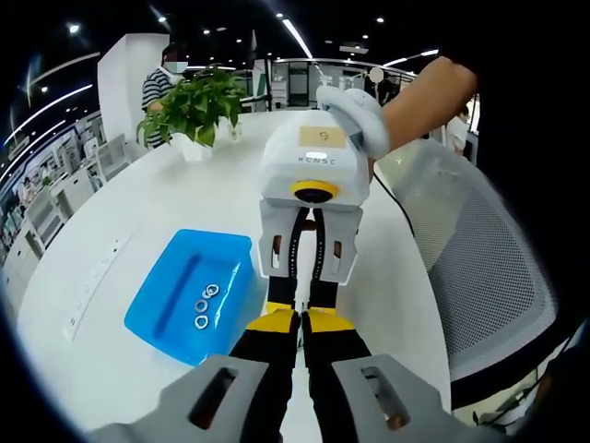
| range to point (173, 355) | 4.9 inches |
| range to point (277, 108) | 214.5 inches |
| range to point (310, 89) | 196.3 inches |
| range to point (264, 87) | 62.1 inches |
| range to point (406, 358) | 6.2 inches |
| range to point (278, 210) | 6.2 inches |
